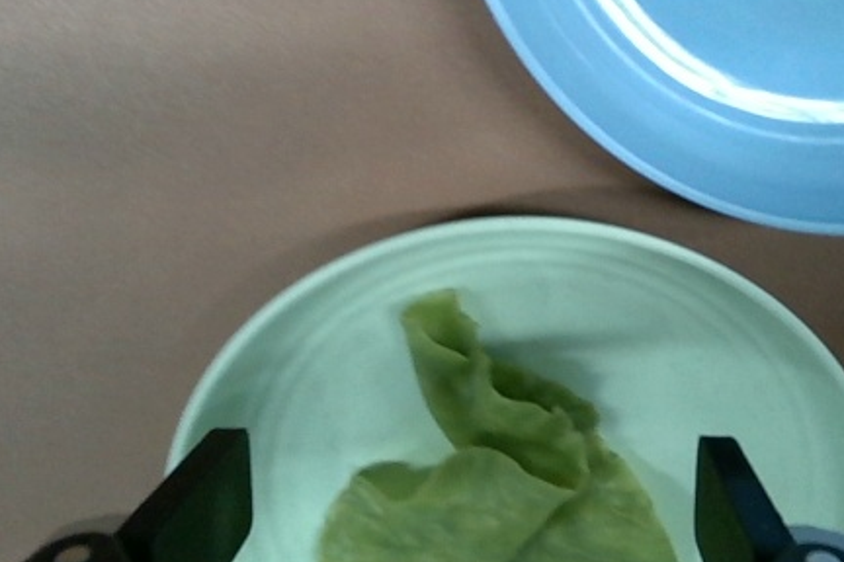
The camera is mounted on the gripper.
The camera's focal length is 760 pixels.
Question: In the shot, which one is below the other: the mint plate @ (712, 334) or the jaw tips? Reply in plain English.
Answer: The jaw tips appear below the mint plate @ (712, 334) in the shot.

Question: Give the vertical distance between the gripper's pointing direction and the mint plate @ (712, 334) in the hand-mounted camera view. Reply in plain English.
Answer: Around 19mm up, I think.

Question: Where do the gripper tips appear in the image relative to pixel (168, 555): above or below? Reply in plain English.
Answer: The gripper tips appear above pixel (168, 555) in the image.

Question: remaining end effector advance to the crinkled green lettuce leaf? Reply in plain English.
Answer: Roughly 47mm.

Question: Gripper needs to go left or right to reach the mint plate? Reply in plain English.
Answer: I'm going with right.

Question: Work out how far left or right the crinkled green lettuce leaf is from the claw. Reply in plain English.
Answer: Best guess: 6mm to the right.

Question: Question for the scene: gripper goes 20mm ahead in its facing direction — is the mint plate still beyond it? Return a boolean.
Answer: True

